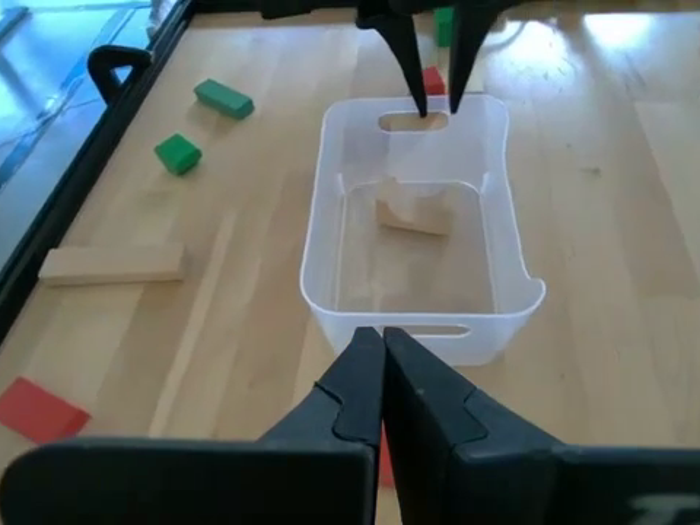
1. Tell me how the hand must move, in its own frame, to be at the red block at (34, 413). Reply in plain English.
Using the gripper's own axes, the move from the fingertips to the red block at (34, 413) is 217 mm to the left, 147 mm down and 168 mm forward.
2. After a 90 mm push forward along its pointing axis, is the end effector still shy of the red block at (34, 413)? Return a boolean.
True
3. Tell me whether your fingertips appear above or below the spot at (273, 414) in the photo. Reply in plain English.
The fingertips appear above the spot at (273, 414) in the photo.
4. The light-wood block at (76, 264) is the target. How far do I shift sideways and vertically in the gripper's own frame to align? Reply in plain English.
Go 230 mm to the left and 76 mm down.
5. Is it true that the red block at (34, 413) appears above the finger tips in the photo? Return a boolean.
False.
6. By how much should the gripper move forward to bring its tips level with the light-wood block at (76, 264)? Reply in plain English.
274 mm more.
